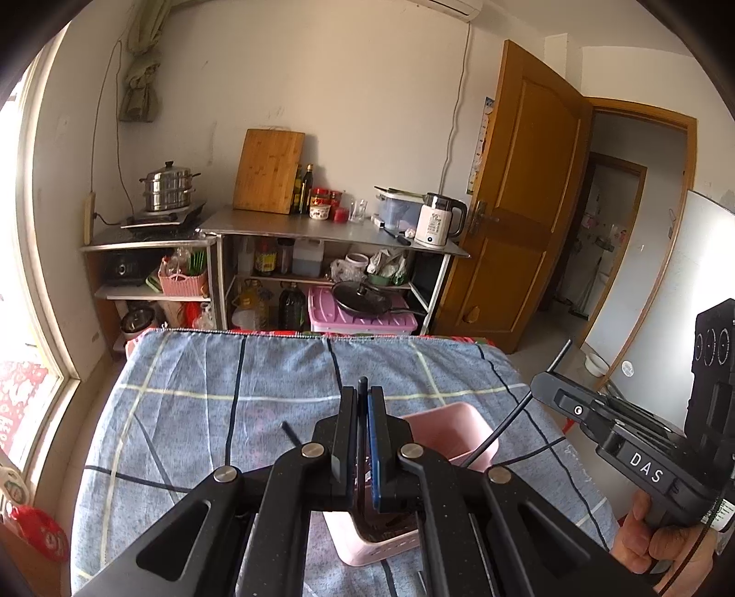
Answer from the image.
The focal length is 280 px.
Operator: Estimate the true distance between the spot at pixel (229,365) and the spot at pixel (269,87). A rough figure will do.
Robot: 56 inches
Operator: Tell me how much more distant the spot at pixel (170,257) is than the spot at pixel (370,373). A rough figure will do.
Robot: 21 inches
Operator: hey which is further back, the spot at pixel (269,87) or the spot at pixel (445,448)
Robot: The spot at pixel (269,87)
